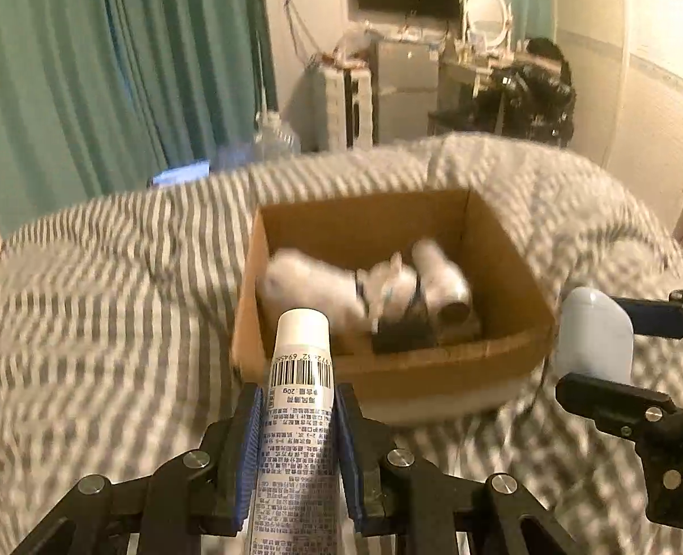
the white tube at <294, 462>/the cardboard box at <512, 257> closer to camera - the white tube
pixel <46, 496> camera distance - 0.129 m
distance from camera to pixel <374, 173> - 0.507 m
